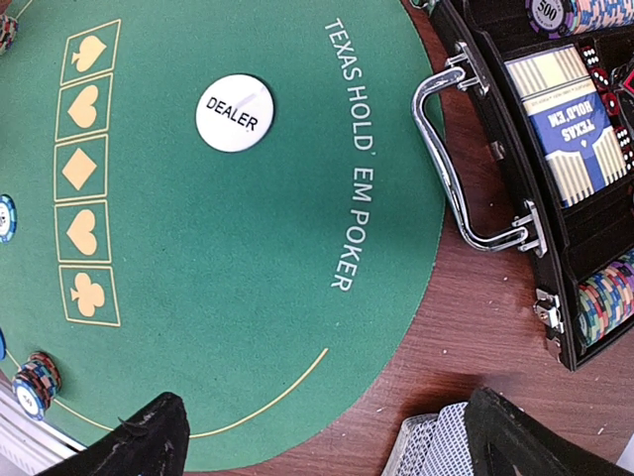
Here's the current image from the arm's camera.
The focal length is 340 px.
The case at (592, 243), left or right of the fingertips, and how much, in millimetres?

About 182 millimetres right, I think.

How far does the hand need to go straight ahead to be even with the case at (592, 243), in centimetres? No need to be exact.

Estimated 10 centimetres.

